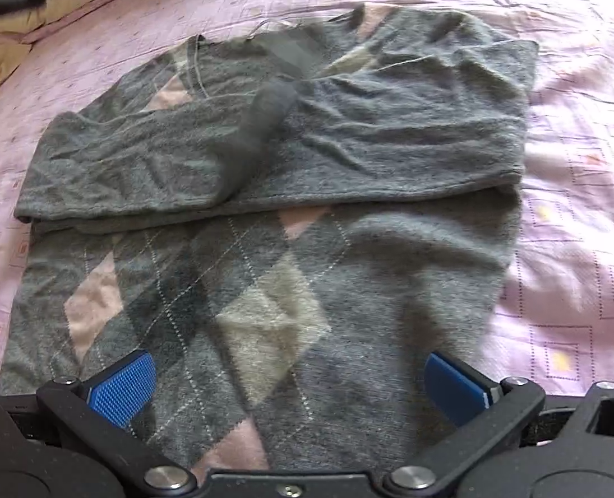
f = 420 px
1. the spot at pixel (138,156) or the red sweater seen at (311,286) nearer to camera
No red sweater in view, so I can't say.
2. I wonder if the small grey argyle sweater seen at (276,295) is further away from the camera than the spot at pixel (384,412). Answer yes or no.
Yes.
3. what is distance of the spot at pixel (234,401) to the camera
Roughly 21.4 cm.
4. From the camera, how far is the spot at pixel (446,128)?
Roughly 24.7 cm.
